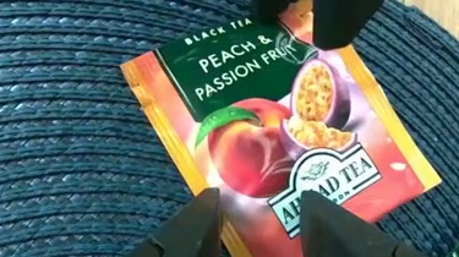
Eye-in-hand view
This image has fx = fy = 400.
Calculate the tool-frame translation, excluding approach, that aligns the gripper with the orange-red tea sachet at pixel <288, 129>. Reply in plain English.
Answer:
The in-plane displacement from the gripper axis to the orange-red tea sachet at pixel <288, 129> amounts to 0.6 centimeters to the right and 2.2 centimeters up.
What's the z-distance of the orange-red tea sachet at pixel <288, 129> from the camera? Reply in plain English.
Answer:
Along the camera's viewing axis, the orange-red tea sachet at pixel <288, 129> is 10.8 centimeters out.
